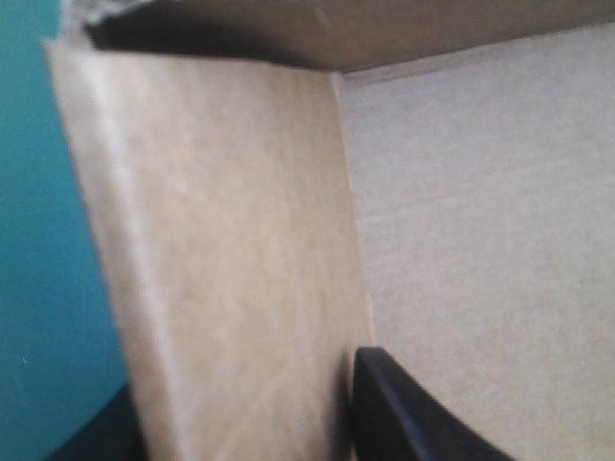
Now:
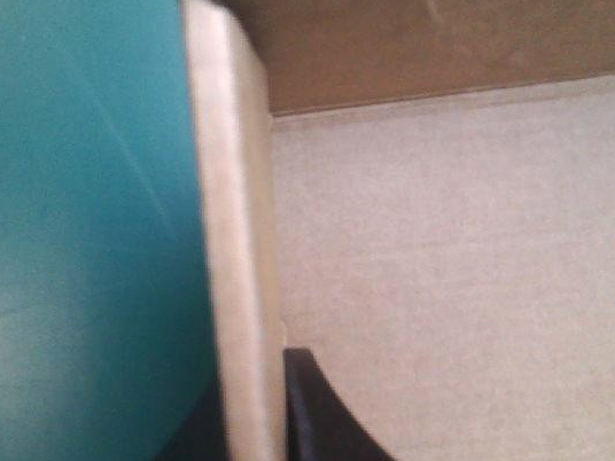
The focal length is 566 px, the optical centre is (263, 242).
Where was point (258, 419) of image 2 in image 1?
moved
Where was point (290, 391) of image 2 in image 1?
on the gripper
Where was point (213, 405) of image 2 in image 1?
on the gripper
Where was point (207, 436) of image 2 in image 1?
on the gripper
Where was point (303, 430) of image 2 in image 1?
on the gripper
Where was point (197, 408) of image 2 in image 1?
on the gripper
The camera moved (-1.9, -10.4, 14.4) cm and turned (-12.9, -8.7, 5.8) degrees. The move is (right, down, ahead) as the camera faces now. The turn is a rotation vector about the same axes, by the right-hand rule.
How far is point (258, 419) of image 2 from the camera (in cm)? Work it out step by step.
Same point in image 1: it moved, so can't triangulate
Estimated depth ≈ 7.4 cm
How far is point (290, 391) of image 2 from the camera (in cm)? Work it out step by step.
Same point in image 1: it moves with the camera, so can't triangulate
Estimated depth ≈ 9.7 cm
